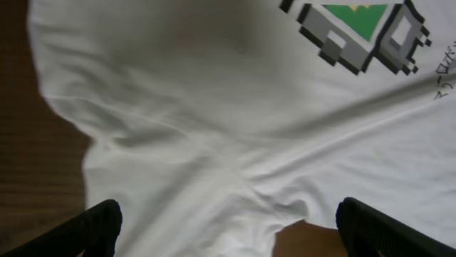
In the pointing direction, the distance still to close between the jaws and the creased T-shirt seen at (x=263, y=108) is eleven centimetres.
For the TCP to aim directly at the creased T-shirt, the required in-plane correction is three centimetres right and zero centimetres up.
